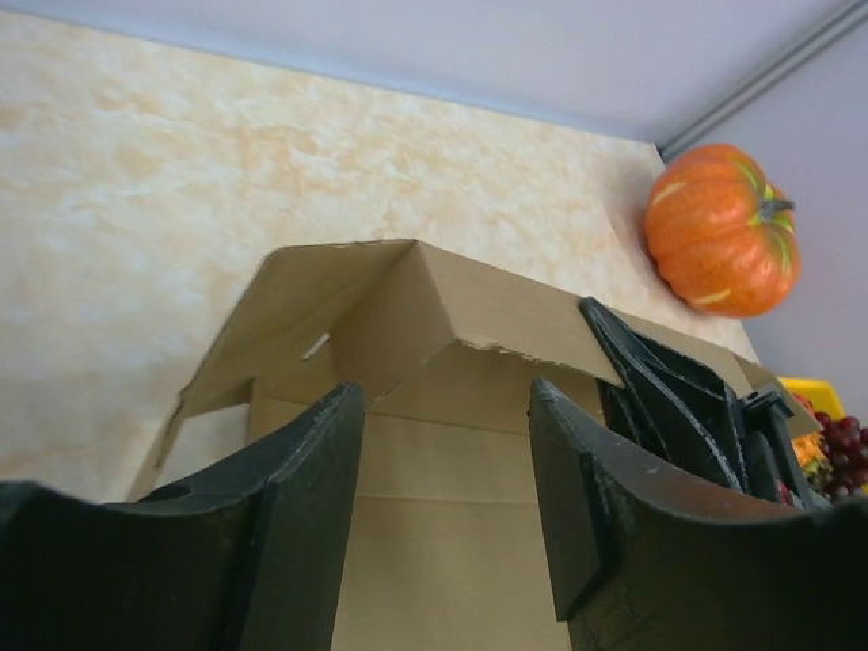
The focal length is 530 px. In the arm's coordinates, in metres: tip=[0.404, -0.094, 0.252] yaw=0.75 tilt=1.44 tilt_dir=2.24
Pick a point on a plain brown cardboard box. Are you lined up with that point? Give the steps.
Plain brown cardboard box: at (444, 335)
Spot straight below the gripper: (245, 524)
Gap right in the picture: about 0.014 m
Gap up in the picture: about 0.034 m
Picture right, in the arm's axes = (cos(yaw), sin(yaw)) = (cos(0.75), sin(0.75)) = (0.732, 0.682)
Picture up, in the arm's axes = (-sin(yaw), cos(yaw)) = (-0.682, 0.732)
Move = gap right * picture right + gap up * picture up = 0.014 * (0.732, 0.682) + 0.034 * (-0.682, 0.732) = (-0.013, 0.034) m
New position = tip + move = (0.404, -0.094) + (-0.013, 0.034) = (0.391, -0.060) m
Distance to move = sqrt((-0.013)^2 + 0.034^2) = 0.036 m
Lined up (within 0.02 m)? 0.036 >= 0.02, so no
